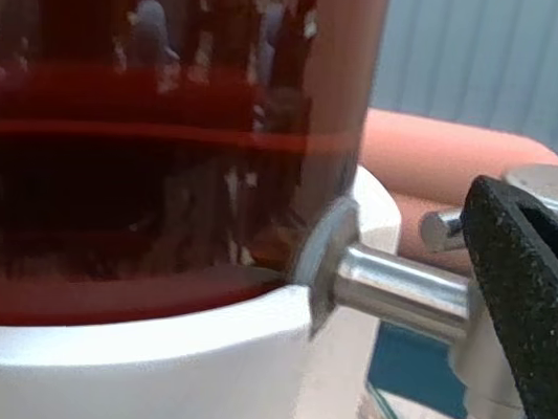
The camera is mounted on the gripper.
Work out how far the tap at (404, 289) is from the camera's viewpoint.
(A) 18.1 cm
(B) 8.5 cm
A
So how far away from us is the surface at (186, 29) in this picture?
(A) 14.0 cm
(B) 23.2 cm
A
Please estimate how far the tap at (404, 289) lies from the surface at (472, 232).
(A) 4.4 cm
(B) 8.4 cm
A
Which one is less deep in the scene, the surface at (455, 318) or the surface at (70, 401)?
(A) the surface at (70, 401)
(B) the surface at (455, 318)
A
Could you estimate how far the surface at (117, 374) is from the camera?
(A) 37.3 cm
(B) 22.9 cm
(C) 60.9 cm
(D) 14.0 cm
D
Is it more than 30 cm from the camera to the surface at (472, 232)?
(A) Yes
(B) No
B
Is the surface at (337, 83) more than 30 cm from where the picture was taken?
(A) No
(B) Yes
A
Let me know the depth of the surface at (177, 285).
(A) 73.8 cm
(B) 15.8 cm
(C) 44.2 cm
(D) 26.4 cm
B
